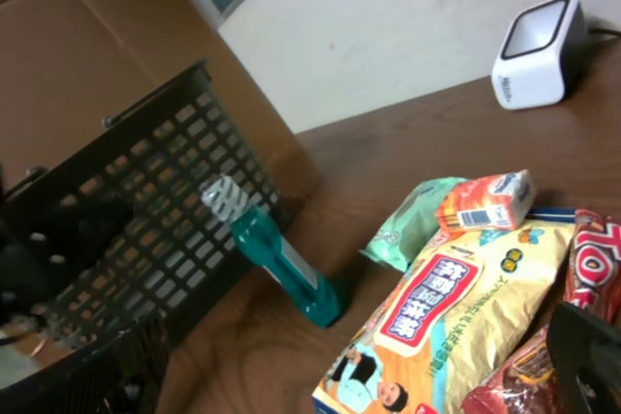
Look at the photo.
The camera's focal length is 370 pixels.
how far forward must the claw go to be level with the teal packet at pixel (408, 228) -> 24.6 centimetres from the fingertips.
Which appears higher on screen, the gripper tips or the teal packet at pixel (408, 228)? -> The teal packet at pixel (408, 228) is higher in the photo.
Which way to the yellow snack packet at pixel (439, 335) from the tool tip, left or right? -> Right, that's it.
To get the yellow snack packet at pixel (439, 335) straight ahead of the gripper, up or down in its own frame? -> Move the gripper down.
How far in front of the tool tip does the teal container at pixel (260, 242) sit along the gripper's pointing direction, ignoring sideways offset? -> Looks like 20.9 centimetres.
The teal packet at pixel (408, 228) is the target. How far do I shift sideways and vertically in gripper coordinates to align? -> You'd move 5.4 centimetres right and 9.8 centimetres down.
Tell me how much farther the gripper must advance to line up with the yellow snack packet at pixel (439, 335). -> It's 11.4 centimetres.
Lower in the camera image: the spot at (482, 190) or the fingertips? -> The fingertips are lower in the camera image.
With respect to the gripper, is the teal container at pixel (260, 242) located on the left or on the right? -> Hmm, left.
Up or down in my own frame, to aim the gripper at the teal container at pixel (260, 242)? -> Shift down.
